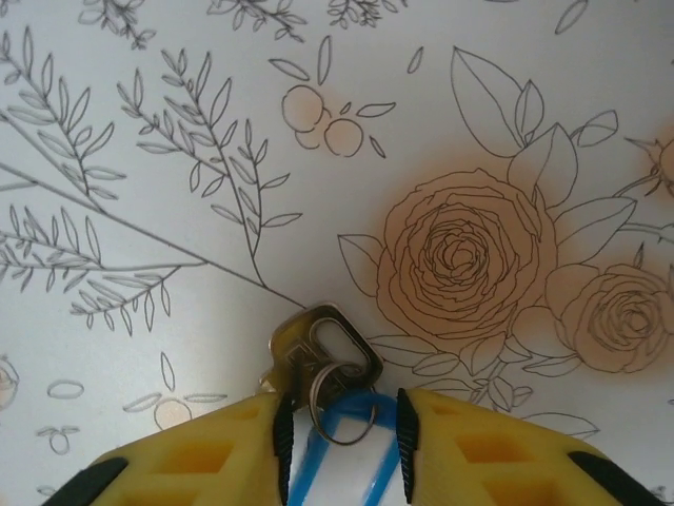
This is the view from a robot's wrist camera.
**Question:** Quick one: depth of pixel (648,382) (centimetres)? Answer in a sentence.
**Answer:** Pixel (648,382) sits about 9.8cm away.

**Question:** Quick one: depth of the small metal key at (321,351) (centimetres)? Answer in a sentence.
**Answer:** The small metal key at (321,351) sits about 9.6cm away.

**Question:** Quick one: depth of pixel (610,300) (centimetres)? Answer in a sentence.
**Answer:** Pixel (610,300) sits about 9.5cm away.

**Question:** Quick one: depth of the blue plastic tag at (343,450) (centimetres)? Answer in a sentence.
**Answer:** The blue plastic tag at (343,450) sits about 10.0cm away.

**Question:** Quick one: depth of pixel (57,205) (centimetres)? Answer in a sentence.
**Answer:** Pixel (57,205) sits about 8.9cm away.

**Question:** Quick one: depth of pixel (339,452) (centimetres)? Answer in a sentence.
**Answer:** Pixel (339,452) sits about 10.0cm away.

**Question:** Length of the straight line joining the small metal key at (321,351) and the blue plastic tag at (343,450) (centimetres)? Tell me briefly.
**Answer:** Just about 2.6cm.

